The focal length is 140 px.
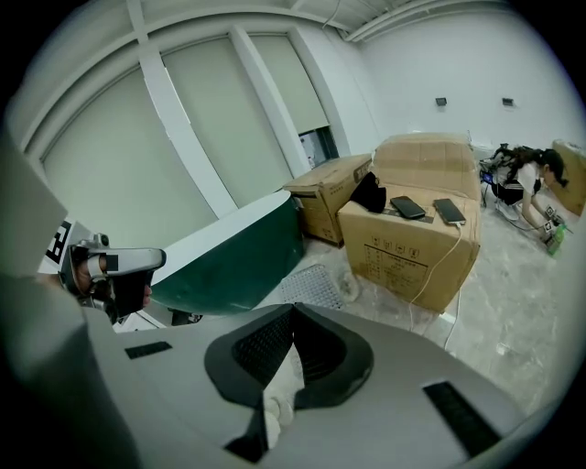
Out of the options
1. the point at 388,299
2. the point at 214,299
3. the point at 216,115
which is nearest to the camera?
the point at 388,299

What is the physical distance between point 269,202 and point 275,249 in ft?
1.313

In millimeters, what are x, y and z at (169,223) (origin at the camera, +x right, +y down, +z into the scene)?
(-1202, -114, 1073)

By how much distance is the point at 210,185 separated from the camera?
3.516 feet

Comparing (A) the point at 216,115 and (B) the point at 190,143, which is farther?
(A) the point at 216,115

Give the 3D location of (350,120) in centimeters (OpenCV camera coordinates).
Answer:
(78.8, -161.4, 155.0)

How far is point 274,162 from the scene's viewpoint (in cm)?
140.9

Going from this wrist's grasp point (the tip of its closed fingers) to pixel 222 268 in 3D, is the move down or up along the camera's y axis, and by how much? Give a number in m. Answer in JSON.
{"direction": "down", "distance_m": 0.127}

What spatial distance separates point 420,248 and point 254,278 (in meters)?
0.862

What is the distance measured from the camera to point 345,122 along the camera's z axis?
1.519 metres

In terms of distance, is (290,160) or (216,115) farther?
(290,160)

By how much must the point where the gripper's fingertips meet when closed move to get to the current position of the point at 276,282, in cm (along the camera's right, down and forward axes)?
(-12.7, 29.9, 87.9)

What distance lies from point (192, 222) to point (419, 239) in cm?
165.4

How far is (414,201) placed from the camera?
454 millimetres

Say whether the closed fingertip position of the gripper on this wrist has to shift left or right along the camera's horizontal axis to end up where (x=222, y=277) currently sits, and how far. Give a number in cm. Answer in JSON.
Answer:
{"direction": "left", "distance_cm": 38.2}

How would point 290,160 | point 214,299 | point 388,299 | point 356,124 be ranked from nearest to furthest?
point 388,299
point 214,299
point 290,160
point 356,124

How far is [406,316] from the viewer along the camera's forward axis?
503 mm

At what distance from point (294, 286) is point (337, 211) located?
600 mm

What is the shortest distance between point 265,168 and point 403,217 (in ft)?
4.422

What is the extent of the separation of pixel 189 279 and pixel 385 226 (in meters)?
0.889

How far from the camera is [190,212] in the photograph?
1173 millimetres

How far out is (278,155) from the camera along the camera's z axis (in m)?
1.411

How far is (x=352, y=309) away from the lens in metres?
0.662

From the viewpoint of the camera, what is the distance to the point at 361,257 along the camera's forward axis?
679mm

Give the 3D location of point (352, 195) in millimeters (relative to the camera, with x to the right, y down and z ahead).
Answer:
(311, -208, 689)

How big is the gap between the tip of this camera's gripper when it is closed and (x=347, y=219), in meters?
0.561

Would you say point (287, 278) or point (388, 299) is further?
point (287, 278)
